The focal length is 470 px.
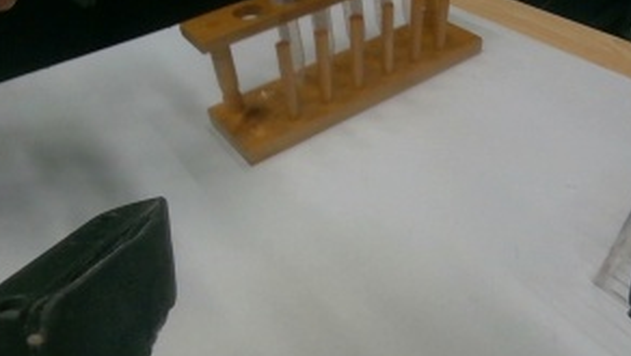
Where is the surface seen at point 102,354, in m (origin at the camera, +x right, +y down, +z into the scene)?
(-0.030, 0.025, 0.069)

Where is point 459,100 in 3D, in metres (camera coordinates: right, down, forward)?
(0.117, -0.063, 0.374)

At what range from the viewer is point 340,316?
24.6 cm

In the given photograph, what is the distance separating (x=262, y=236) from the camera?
292mm

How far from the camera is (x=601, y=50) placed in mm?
442

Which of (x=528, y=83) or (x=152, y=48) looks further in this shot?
(x=152, y=48)

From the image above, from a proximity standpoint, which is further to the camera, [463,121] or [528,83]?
[528,83]

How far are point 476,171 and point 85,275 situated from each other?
284 mm

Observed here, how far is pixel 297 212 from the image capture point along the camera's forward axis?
11.95 inches

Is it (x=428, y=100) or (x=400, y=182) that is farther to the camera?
(x=428, y=100)

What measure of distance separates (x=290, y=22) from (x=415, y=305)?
0.701 ft

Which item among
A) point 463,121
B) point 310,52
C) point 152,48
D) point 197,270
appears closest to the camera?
point 197,270

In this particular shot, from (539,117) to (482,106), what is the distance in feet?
0.141

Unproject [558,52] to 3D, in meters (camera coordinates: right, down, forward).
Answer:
(0.221, -0.114, 0.411)

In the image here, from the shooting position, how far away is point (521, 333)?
0.740 ft

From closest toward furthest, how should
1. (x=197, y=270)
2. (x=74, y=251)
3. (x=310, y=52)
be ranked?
(x=74, y=251) → (x=197, y=270) → (x=310, y=52)

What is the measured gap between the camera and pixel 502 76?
39.1 cm

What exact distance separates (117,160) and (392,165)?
8.00 inches

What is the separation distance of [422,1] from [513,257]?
208mm

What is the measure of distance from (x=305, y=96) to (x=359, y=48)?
0.183 ft

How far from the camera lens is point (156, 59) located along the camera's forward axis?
474 mm

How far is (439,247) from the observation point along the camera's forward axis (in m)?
0.270

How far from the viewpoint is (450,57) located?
40.1 centimetres
